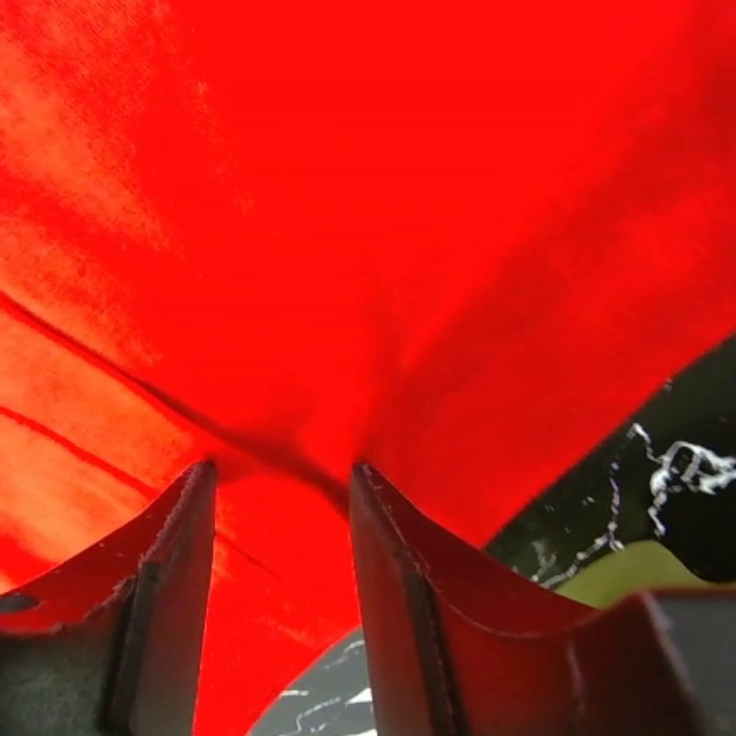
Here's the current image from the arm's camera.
Prompt: What distance is the red cloth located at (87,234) from the robot's fingertips? Tell me briefly.
Response: My estimate: 6.5 cm.

